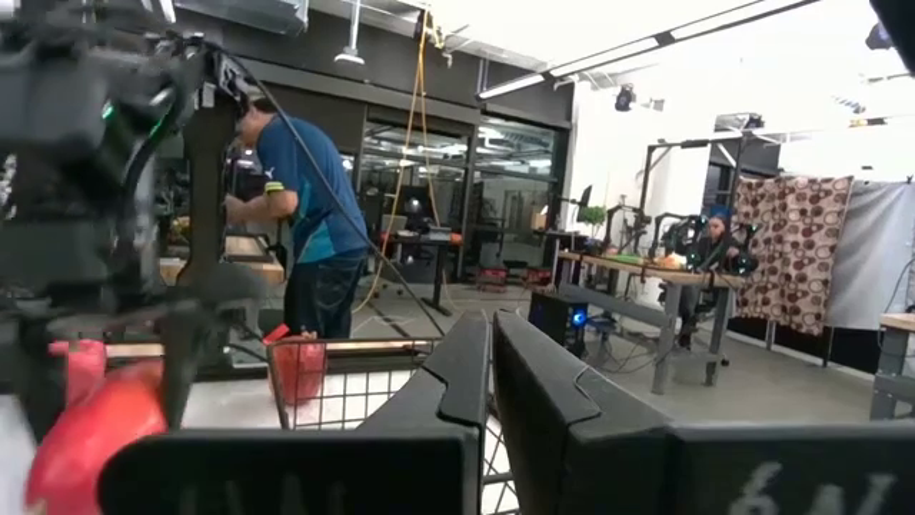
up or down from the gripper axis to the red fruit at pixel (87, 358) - down
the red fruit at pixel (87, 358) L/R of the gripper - left
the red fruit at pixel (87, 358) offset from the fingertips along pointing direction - 138mm
